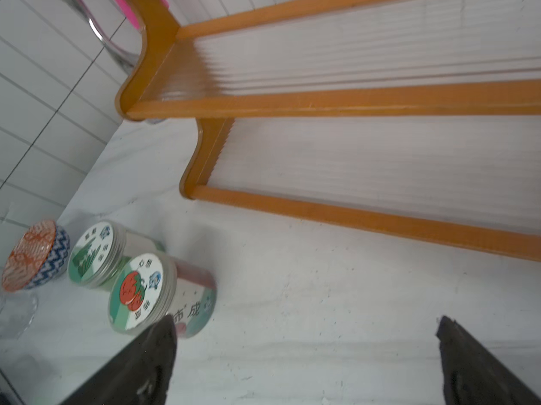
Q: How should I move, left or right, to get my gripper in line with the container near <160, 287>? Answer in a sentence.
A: Relative to the gripper, the container near <160, 287> is on the left.
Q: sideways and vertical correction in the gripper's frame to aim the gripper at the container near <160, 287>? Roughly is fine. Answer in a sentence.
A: The sideways and vertical offset from the gripper's axis to the container near <160, 287> is 15 cm to the left and 15 cm down.
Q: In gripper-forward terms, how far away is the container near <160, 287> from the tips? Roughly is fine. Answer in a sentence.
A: The container near <160, 287> lies ahead of the gripper tips, along the gripper axis, by 16 cm.
